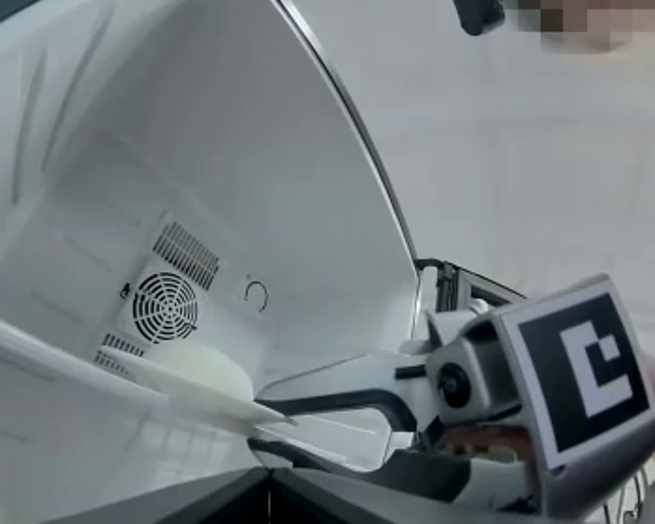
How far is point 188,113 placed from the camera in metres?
0.23

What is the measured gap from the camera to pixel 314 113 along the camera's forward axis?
22.6 cm

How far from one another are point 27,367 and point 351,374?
0.868ft

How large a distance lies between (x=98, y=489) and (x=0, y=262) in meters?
0.24

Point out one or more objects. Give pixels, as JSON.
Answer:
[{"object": "plate", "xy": [209, 370]}]

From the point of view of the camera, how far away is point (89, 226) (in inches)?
8.45

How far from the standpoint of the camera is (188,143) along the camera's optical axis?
0.25m

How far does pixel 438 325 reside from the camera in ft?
0.48

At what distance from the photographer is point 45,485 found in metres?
0.12

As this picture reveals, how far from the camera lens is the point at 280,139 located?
0.25 m

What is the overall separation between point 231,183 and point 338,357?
9.36 inches

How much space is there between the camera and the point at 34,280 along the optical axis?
163mm

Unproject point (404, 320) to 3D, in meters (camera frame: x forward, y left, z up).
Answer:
(0.340, -0.093, -0.067)

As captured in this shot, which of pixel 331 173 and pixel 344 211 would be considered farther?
pixel 344 211

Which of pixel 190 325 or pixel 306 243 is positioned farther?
pixel 306 243

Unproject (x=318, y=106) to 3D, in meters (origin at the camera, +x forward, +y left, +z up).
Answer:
(0.221, 0.003, 0.122)

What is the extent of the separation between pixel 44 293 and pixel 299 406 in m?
0.23

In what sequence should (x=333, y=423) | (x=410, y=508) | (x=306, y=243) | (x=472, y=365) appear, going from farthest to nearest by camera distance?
(x=306, y=243), (x=333, y=423), (x=472, y=365), (x=410, y=508)
